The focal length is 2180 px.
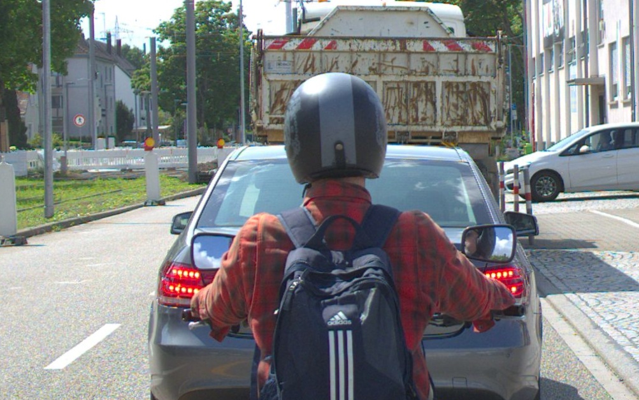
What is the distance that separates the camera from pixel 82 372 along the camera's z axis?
13.9m

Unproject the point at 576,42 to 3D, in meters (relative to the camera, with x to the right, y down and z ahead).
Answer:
(8.52, -5.18, 71.93)

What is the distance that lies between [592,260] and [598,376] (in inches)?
432

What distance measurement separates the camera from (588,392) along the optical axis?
512 inches

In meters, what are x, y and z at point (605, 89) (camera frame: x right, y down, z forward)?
(8.30, -3.18, 63.09)

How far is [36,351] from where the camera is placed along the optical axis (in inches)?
607

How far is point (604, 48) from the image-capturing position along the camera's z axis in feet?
208

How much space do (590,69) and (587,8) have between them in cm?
187

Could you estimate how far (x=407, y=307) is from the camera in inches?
188

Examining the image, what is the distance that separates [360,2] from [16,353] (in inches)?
534

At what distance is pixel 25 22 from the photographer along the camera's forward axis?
248 feet

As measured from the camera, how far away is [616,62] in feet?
194

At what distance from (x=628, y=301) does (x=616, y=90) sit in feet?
134

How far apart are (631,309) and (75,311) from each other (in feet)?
15.4

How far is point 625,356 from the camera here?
14.8m

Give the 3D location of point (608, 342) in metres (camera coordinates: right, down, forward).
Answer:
(2.10, 1.04, 15.85)

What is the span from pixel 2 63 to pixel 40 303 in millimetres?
55389

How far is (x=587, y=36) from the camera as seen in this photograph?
6768cm
